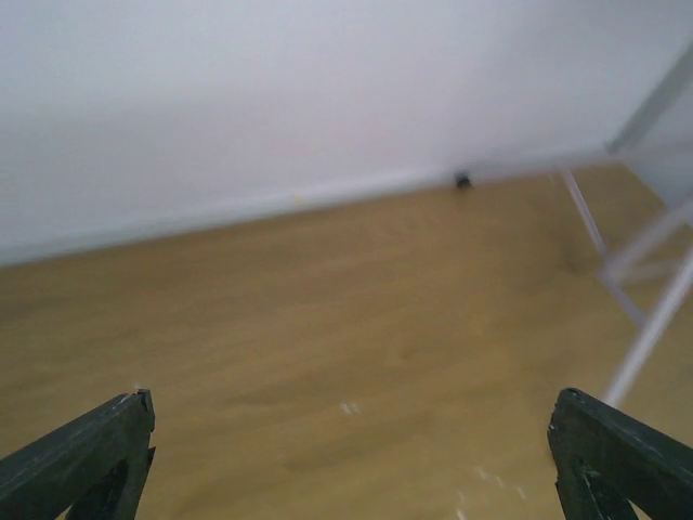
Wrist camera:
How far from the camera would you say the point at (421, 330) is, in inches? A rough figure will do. Close to 19 inches.
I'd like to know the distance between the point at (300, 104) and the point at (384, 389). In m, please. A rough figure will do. That's roughly 0.32 metres.
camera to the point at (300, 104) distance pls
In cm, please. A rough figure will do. The camera is 46 centimetres from the point at (300, 104).
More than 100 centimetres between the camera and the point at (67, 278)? No
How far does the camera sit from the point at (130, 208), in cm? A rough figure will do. The depth is 49 centimetres.
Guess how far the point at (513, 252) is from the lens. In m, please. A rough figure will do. The camera is 0.57 metres from the point at (513, 252).
